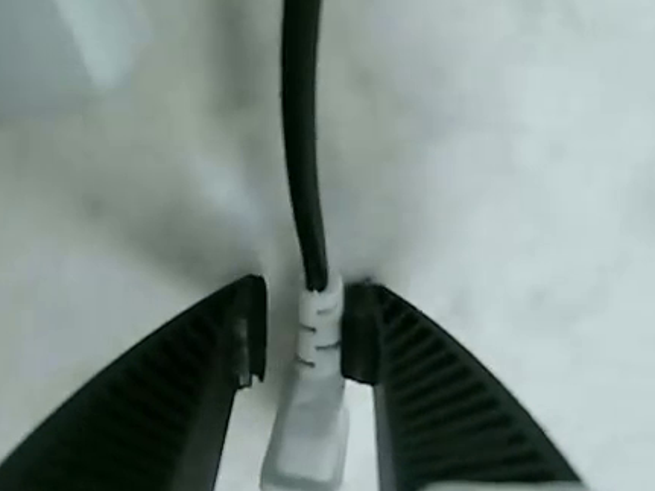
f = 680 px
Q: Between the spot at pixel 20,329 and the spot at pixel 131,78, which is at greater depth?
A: spot at pixel 20,329
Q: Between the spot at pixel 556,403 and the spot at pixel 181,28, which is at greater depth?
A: spot at pixel 556,403
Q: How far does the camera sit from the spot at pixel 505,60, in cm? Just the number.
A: 9.6
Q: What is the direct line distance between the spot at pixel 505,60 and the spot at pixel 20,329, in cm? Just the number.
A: 9.7
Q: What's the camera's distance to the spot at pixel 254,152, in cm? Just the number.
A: 10.5
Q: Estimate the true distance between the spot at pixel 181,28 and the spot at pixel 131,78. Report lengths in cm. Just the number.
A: 1.1
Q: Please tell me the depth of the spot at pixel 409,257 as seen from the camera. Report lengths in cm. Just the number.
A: 11.5
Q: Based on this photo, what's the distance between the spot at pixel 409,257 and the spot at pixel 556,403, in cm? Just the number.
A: 4.4
